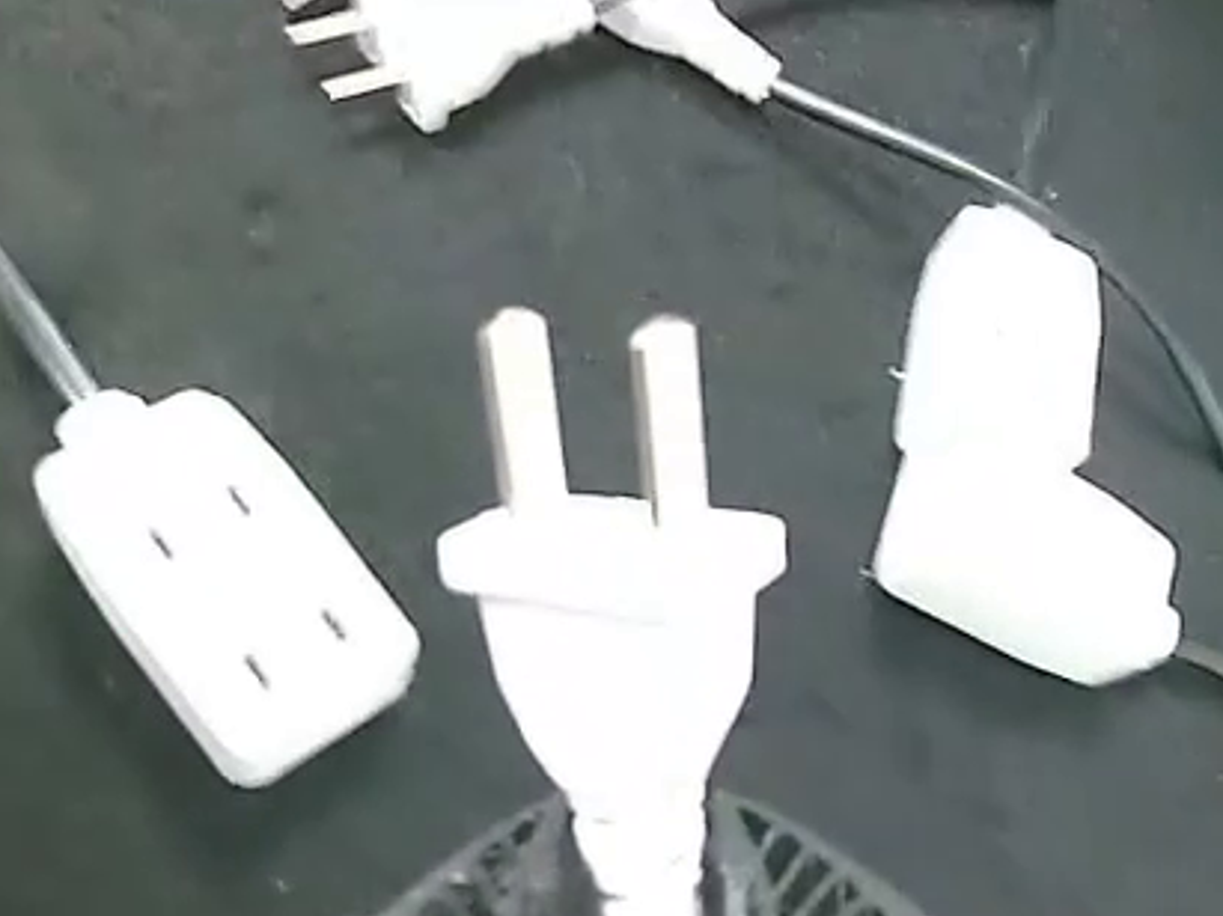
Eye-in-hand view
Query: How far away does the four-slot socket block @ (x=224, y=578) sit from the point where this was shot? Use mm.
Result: 183 mm
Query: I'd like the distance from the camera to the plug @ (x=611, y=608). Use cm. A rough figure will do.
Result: 11 cm
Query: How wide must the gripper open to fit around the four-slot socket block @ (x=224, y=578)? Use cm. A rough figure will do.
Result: 3 cm
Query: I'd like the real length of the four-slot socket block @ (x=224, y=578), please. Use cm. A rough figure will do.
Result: 6 cm
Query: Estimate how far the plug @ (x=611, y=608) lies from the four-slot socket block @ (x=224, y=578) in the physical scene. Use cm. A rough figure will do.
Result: 10 cm
